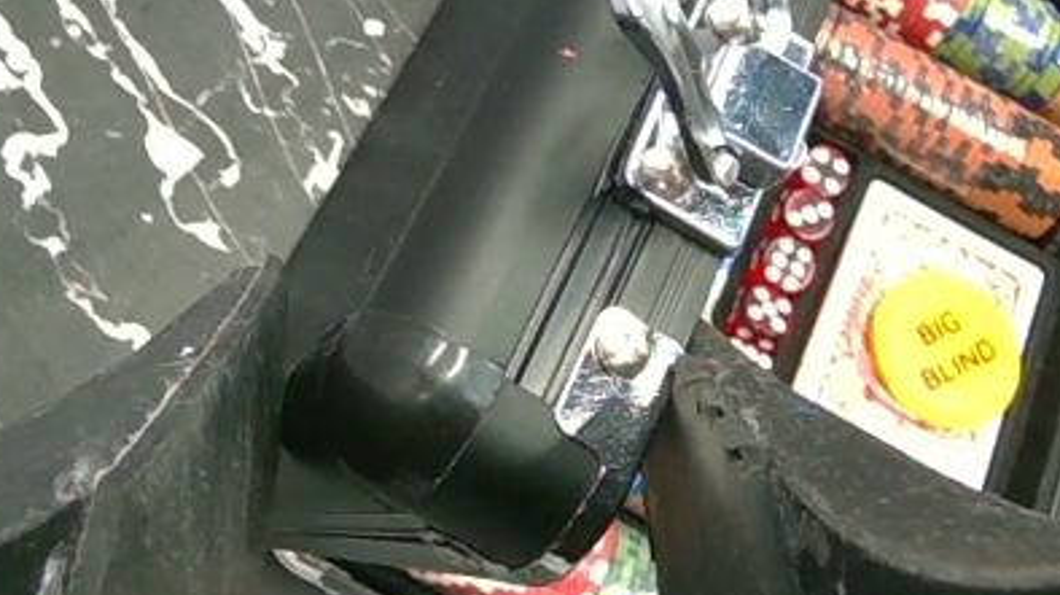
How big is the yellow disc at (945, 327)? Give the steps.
Actual span ≈ 4.8 cm
Opposite edges: (945, 273), (945, 429)
Apparent span = 429 − 273 = 156 px
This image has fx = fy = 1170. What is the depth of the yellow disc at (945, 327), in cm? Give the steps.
Distance = focal length × actual span ÷ apparent span = 1170 × 4.8 ÷ 156 = 36.0 cm
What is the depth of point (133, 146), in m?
0.363
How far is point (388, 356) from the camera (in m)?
0.127
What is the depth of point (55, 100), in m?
0.363
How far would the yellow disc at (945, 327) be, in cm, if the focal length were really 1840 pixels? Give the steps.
Distance = focal length × actual span ÷ apparent span = 1840 × 4.8 ÷ 156 = 56.6 cm
